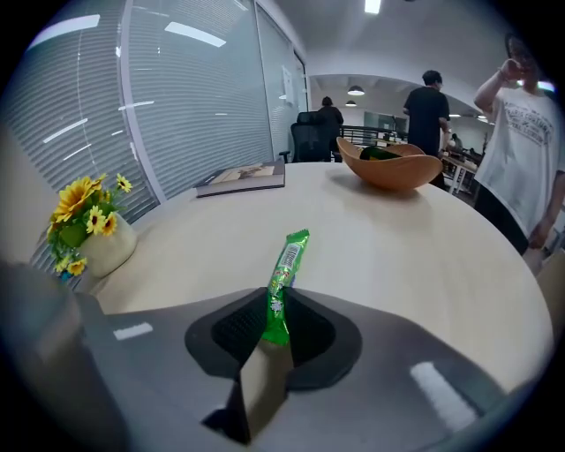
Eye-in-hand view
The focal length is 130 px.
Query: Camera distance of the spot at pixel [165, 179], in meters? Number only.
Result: 0.43
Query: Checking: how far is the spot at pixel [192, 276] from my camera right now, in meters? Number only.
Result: 0.13
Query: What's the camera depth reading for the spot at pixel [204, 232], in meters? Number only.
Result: 0.20
